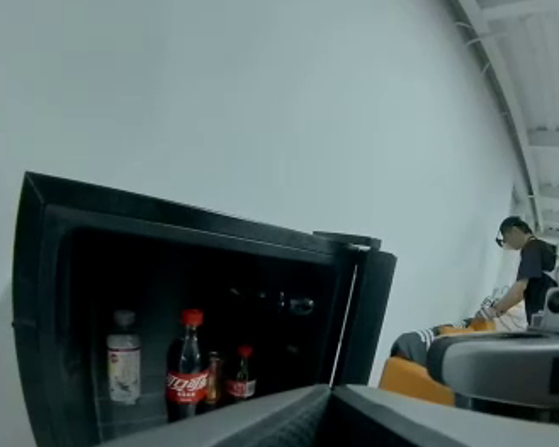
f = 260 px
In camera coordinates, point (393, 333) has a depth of 1.143 meters.
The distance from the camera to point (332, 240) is 0.347 meters.
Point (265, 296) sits 0.394 meters from the camera.
